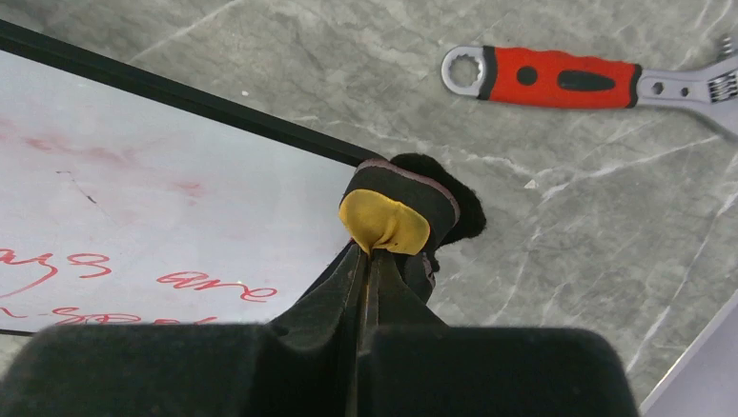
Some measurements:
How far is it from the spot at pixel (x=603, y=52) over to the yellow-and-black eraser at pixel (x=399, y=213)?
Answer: around 9.1 inches
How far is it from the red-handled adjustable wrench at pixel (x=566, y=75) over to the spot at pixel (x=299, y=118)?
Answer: around 6.9 inches
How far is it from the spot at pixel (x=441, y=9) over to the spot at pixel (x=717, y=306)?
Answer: around 12.5 inches
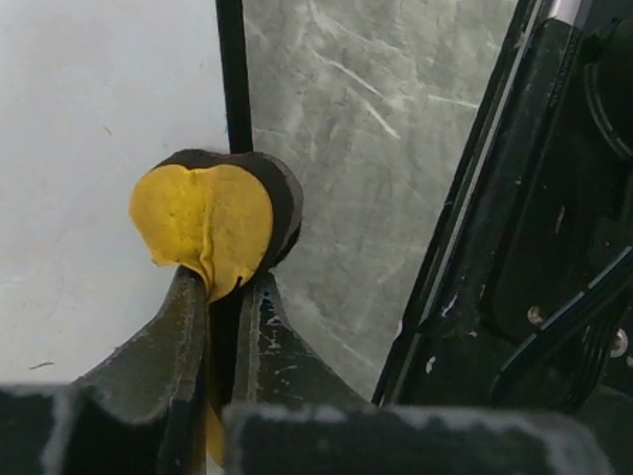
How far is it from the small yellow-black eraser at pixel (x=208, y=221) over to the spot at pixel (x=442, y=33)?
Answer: around 5.4 inches
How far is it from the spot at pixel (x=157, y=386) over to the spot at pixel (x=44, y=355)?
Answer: around 3.7 inches
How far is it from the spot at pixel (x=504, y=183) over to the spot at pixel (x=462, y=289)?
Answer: around 1.6 inches
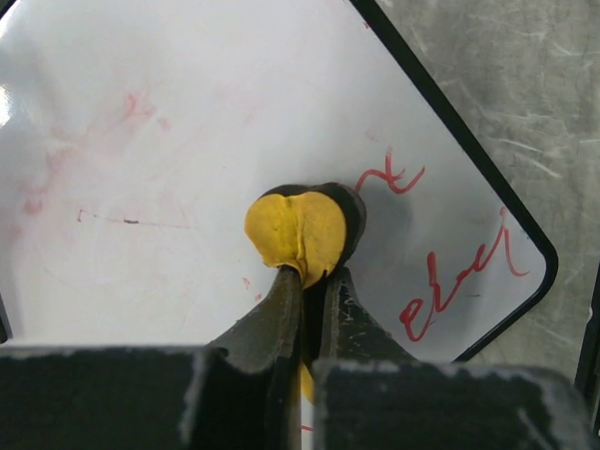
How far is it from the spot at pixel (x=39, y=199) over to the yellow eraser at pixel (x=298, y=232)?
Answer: around 3.1 inches
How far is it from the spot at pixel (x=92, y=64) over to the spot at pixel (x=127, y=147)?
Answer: around 0.9 inches
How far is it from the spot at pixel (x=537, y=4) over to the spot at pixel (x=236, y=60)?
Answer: around 7.5 inches
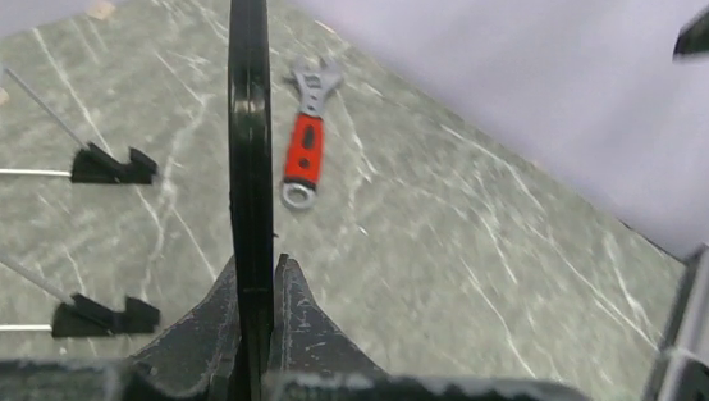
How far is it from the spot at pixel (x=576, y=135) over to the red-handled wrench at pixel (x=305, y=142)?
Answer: around 13.5 inches
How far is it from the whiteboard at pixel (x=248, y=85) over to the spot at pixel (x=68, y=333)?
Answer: around 14.2 inches
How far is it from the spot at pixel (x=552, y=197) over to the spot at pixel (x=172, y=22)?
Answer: around 19.8 inches
